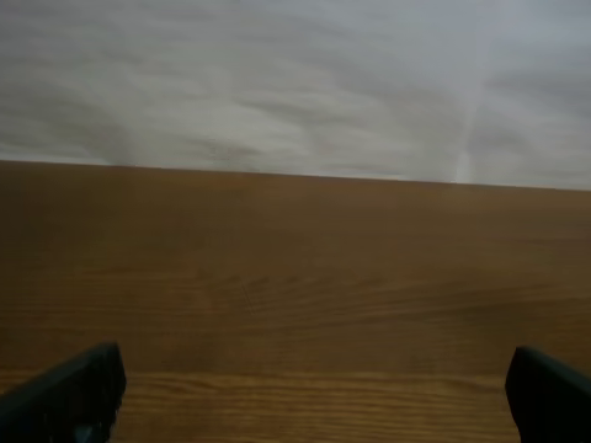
the spot at (x=24, y=175) depth (from camera): 60.0 centimetres
viewer distance to the spot at (x=100, y=214): 51.2 centimetres
estimated depth of the spot at (x=538, y=315): 37.9 centimetres
